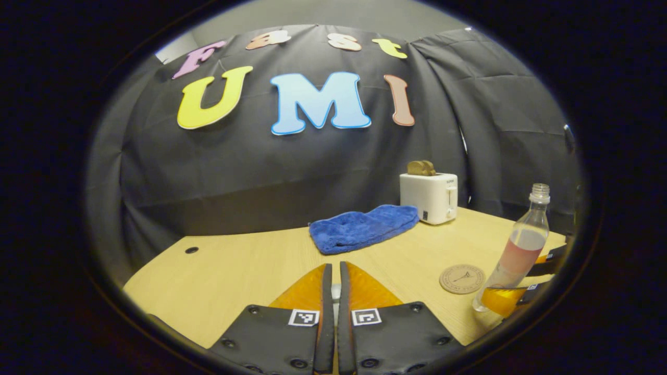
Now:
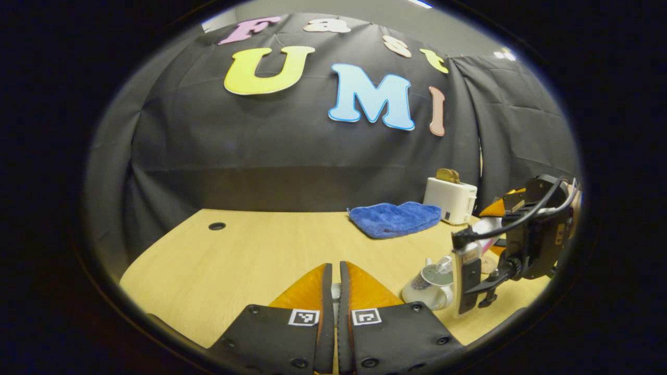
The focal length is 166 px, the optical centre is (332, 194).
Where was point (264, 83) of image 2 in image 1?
[209, 113]
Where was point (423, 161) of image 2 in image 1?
[394, 157]
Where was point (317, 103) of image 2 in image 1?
[260, 121]
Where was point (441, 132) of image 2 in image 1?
[409, 121]
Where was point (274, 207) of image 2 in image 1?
[241, 229]
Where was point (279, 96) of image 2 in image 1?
[225, 122]
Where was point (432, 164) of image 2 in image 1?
[406, 158]
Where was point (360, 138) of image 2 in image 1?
[311, 148]
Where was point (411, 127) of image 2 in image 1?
[368, 123]
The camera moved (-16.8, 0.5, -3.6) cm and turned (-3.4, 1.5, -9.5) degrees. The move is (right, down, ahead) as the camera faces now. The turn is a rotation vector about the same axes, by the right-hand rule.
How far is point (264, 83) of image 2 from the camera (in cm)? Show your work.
Match in image 1: (209, 113)
Lens distortion: too large to triangulate
Estimated depth: about 43.2 cm
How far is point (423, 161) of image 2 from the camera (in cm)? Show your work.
Match in image 1: (394, 157)
Lens distortion: too large to triangulate
Estimated depth: about 69.7 cm
